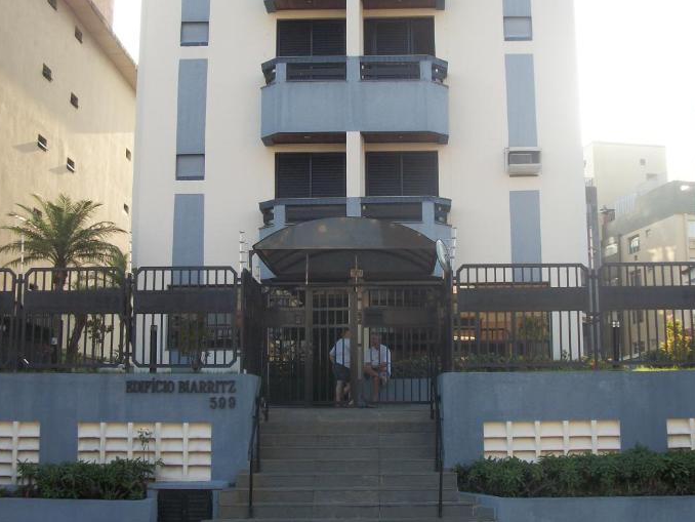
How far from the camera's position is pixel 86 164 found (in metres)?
33.2

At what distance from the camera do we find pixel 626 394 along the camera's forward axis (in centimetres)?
1366

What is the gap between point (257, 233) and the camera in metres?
22.1

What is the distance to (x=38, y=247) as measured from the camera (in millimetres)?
26256

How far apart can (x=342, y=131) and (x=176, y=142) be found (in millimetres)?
3829

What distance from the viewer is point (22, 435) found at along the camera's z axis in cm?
1362

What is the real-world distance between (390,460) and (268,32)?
12889mm

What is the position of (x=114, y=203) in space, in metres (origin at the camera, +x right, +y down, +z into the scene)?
(-8.48, -2.09, 35.75)

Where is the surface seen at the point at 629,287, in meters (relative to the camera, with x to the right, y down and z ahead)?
(4.04, 0.38, 14.22)

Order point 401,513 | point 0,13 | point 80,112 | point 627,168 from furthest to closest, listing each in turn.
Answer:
point 627,168, point 80,112, point 0,13, point 401,513

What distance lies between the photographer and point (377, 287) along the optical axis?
1503cm

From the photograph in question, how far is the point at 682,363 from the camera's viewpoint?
14.3 m

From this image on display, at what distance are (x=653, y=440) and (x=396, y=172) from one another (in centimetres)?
1084

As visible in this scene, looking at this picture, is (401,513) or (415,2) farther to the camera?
(415,2)

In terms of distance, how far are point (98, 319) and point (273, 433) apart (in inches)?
118

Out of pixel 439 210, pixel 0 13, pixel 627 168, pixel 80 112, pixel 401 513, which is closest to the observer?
pixel 401 513

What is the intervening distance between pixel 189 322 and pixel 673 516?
22.8 feet

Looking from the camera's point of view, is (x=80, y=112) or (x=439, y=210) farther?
(x=80, y=112)

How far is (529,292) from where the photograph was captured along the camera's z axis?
1410 cm

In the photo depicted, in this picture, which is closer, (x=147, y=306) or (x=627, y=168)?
(x=147, y=306)

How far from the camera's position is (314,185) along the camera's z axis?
75.3 feet

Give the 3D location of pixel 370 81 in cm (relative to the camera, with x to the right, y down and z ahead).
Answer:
(52, -403, 2220)

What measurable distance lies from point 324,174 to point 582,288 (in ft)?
32.6
